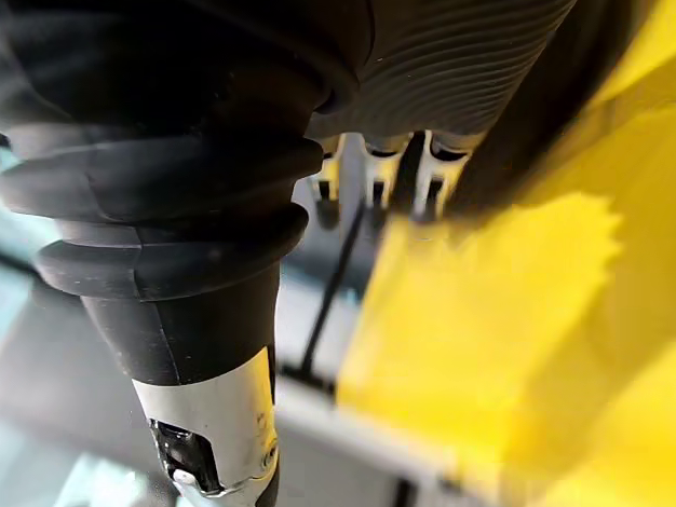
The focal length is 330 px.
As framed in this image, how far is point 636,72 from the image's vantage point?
0.501 ft

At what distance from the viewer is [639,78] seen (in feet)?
0.500

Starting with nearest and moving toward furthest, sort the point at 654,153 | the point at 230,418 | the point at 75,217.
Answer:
the point at 75,217, the point at 230,418, the point at 654,153

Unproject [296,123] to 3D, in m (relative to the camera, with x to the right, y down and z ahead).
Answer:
(-0.008, -0.025, 0.063)

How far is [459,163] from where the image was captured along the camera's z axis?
14.4cm

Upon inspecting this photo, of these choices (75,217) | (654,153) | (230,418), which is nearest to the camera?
(75,217)

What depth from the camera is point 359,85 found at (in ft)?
0.253

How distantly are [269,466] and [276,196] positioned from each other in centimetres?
7.6

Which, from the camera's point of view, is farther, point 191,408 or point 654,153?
point 654,153

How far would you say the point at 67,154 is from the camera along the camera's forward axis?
51 mm

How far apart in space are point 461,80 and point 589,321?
14.9cm

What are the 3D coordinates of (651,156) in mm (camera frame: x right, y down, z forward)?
(141, -43, 150)

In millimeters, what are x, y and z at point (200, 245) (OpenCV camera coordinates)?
(-25, -1, 59)

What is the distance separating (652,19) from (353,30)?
167 millimetres

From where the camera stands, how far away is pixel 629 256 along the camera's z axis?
155mm

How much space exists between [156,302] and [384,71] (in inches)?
2.83

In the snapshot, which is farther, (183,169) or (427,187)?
(427,187)

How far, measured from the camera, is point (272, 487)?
95mm

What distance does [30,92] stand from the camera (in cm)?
4.6

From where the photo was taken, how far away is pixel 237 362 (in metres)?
0.073

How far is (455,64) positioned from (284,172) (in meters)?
0.052

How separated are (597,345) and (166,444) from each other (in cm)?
19.1

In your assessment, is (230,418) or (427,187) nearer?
(230,418)
